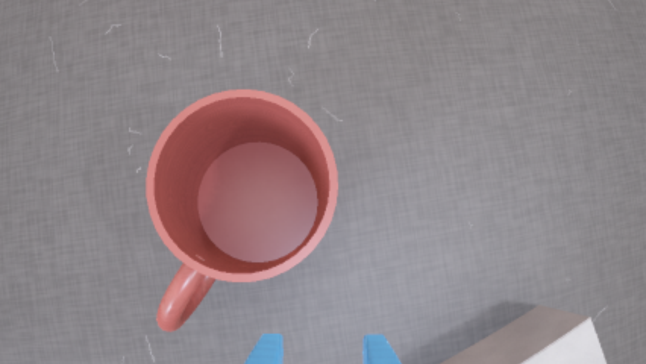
Please report the distance between the lens and the mug at <237, 193>. I need it in cm. Tell me briefly.
I'd estimate 25.9 cm.
Point <631, 34> is how far from the camera (cm)? Tell me briefly.
29.4 cm.
For this image, determine the depth of point <390, 275>. I need it in cm. Tell me briefly.
26.3 cm or so.
Checking: how far is point <505, 155> from my camera right now (cm)? Tell me briefly.
It's roughly 27.6 cm from the lens.
How far from the camera would you say point <401, 146> is (cm)? Tell me briefly.
About 27.2 cm from the camera.
Depth to point <413, 358>, please. I need it in cm. Tell me briefly.
Around 25.9 cm.
